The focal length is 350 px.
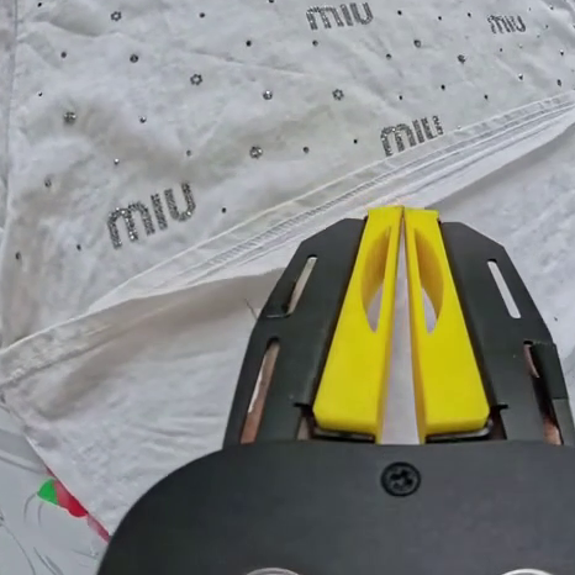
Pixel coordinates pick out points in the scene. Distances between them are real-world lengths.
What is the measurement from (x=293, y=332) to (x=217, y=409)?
11.9cm

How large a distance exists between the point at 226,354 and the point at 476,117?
22.0 cm

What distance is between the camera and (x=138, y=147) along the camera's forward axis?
16.8cm

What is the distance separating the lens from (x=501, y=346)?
0.07m

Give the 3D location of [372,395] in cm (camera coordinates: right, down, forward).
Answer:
(1.6, 2.2, 6.9)

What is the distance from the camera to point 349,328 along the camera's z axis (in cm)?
8.2

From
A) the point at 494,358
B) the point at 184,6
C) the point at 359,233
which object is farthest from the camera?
the point at 184,6

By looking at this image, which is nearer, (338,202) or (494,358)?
(494,358)

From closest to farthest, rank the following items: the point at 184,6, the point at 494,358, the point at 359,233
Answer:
the point at 494,358
the point at 359,233
the point at 184,6

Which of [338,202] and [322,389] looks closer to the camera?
[322,389]

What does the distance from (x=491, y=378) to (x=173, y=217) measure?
0.517 feet

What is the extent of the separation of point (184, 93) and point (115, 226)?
0.252 feet

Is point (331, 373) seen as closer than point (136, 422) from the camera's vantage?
Yes

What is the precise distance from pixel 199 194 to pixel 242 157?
30 millimetres

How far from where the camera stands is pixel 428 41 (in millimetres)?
185

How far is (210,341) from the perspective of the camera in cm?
18.1

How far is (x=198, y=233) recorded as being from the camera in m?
0.18

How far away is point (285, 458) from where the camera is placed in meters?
0.06

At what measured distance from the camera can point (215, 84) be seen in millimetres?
171

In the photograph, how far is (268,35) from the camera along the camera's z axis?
0.563 feet

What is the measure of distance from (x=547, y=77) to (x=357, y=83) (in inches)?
7.56

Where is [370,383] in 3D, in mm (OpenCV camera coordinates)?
(16, 20, 71)

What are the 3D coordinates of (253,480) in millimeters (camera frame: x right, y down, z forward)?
(-8, 33, 58)
